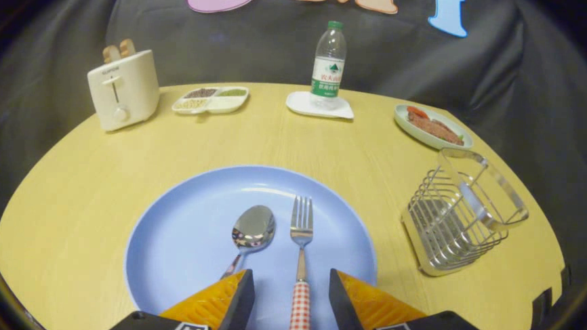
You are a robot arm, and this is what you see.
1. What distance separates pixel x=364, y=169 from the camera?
I'd estimate 30 centimeters.
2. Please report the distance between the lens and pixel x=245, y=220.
Close to 19 centimeters.
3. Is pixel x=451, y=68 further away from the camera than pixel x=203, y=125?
Yes
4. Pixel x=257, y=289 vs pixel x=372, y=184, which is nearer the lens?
Pixel x=257, y=289.
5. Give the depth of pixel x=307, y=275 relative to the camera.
16 centimeters or so.
